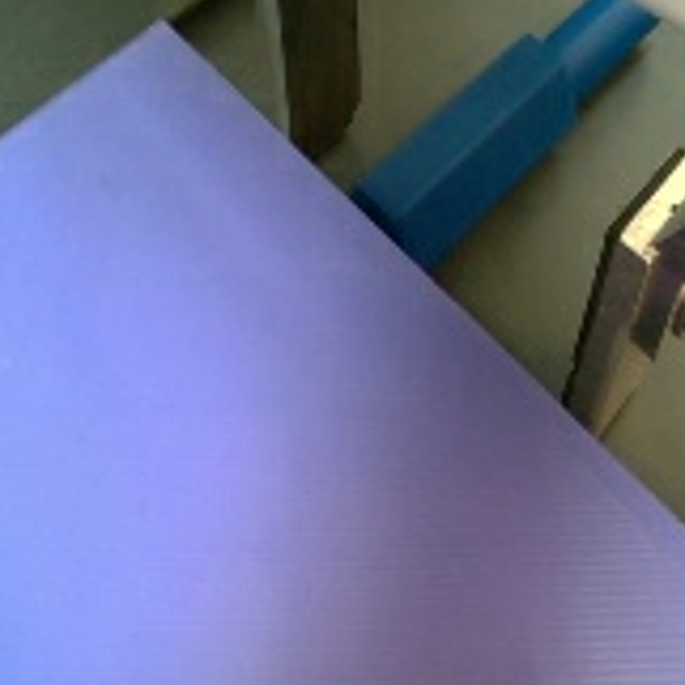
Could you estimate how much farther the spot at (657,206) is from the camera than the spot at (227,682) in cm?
4 cm.
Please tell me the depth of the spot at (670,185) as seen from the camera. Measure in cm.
10 cm.
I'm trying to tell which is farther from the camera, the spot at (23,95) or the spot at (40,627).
The spot at (23,95).
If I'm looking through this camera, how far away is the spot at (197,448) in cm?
7 cm.
